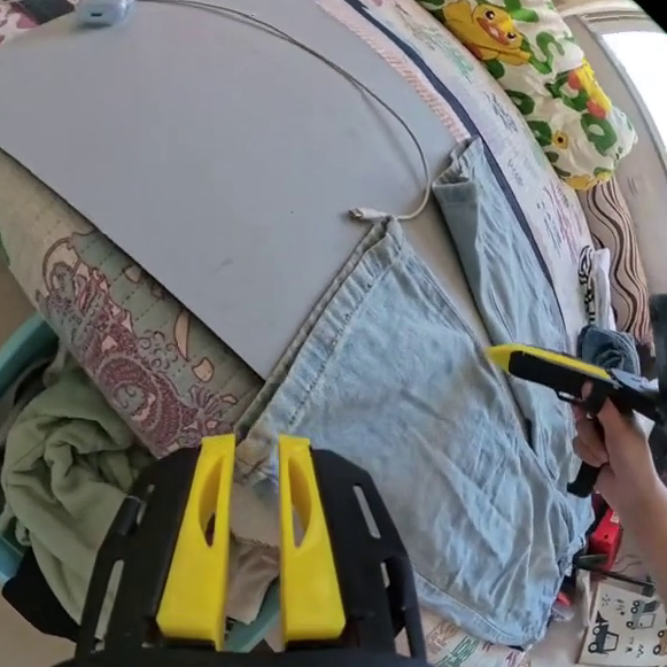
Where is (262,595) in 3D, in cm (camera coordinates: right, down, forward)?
(-9.8, 41.3, 38.9)

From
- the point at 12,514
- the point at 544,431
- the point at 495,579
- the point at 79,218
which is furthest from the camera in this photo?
the point at 544,431

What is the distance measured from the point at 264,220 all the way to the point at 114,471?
320 mm

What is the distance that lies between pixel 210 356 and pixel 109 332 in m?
0.070

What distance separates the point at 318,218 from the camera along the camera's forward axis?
25.9cm

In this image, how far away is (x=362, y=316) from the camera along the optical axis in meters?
0.267

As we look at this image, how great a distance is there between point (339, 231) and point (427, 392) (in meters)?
0.162

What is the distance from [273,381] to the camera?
21.3 centimetres

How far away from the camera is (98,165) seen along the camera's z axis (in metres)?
0.168

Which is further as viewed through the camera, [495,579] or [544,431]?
[544,431]

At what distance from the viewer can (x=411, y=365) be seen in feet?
0.956

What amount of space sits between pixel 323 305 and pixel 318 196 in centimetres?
9.4

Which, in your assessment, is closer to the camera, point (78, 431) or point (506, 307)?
point (78, 431)

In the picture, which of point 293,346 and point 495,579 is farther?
point 495,579

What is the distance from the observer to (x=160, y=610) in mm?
42

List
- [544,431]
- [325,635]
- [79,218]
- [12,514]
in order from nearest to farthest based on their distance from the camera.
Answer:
[325,635]
[79,218]
[12,514]
[544,431]

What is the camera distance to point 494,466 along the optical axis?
1.229ft

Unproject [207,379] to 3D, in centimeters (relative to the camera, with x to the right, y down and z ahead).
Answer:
(-8.4, 2.8, 20.3)

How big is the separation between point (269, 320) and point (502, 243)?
1.264 ft

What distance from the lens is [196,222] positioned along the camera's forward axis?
20.1 centimetres

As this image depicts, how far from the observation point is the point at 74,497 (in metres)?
0.238

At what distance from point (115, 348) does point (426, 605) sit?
1.437 feet

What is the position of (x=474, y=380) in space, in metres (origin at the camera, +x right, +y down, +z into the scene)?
(0.161, 0.044, 0.353)
